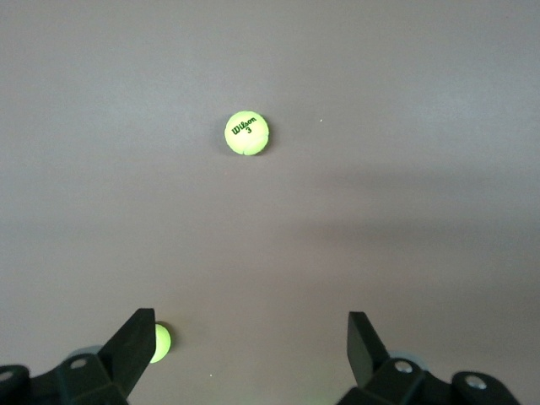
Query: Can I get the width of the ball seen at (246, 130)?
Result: Approximately 6.4 centimeters.
